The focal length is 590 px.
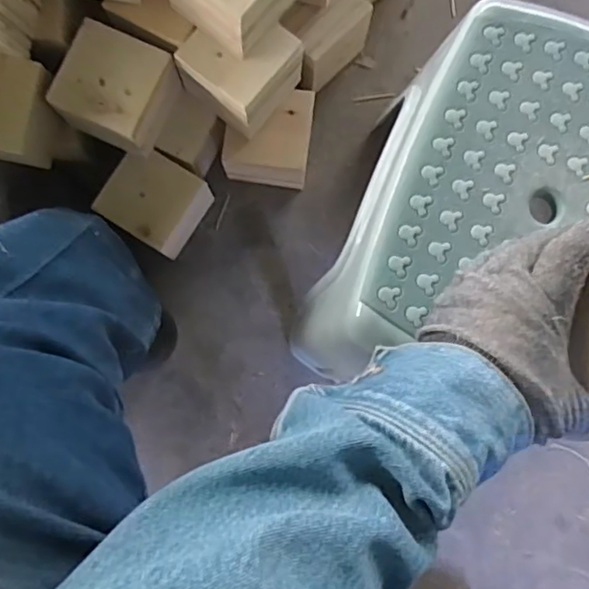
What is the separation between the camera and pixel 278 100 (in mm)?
664

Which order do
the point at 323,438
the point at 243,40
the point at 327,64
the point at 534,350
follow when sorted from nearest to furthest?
1. the point at 323,438
2. the point at 534,350
3. the point at 243,40
4. the point at 327,64

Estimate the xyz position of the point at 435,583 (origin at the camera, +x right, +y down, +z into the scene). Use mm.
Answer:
(166, 339, 704)

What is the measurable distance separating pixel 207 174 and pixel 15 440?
0.530 meters

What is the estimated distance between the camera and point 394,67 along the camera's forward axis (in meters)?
0.755

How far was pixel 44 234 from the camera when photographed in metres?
0.497

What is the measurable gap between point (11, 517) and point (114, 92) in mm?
470

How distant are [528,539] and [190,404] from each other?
0.430m

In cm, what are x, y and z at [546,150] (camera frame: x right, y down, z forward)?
(18.8, -10.8, 43.7)

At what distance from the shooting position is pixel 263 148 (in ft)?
2.188

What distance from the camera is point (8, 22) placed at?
55.4 cm

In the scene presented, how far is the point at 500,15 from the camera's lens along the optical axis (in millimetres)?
442

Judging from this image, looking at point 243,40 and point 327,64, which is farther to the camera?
point 327,64

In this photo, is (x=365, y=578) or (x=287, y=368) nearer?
(x=365, y=578)

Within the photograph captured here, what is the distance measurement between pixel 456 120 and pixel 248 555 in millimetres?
338

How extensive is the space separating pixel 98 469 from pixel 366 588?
13.6 centimetres

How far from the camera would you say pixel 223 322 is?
2.384ft

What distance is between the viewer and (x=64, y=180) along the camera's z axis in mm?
702

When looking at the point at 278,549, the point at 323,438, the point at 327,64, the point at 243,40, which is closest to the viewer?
the point at 278,549

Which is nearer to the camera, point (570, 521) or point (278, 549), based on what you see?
point (278, 549)

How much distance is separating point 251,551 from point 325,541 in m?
0.037

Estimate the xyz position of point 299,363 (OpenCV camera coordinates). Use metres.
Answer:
(0.006, 0.083, 0.716)

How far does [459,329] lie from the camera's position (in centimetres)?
35.9
